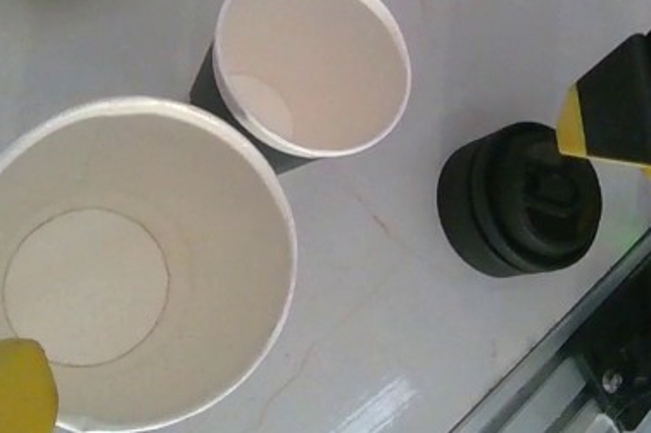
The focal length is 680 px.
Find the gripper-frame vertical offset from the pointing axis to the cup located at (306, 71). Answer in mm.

down: 40

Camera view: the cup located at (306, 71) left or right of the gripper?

left

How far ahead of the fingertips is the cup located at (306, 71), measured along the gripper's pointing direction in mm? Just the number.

212

